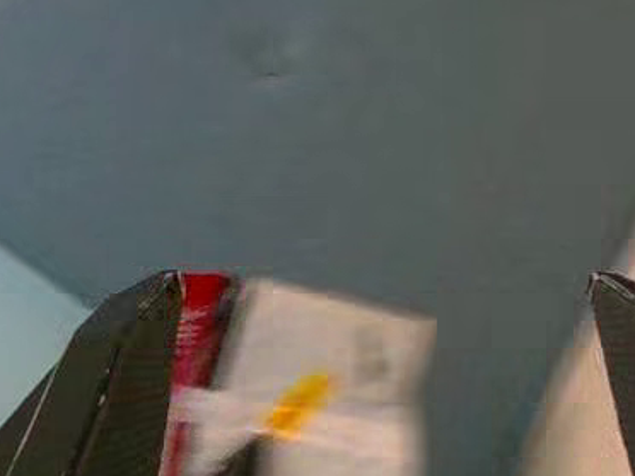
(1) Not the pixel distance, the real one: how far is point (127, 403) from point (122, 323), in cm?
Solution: 1.1 centimeters
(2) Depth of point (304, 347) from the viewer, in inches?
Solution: 12.4 inches
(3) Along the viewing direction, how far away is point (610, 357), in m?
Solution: 0.110 meters
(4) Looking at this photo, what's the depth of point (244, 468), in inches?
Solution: 11.6 inches
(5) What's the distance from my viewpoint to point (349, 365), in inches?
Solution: 12.6 inches
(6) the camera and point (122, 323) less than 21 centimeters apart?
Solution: yes
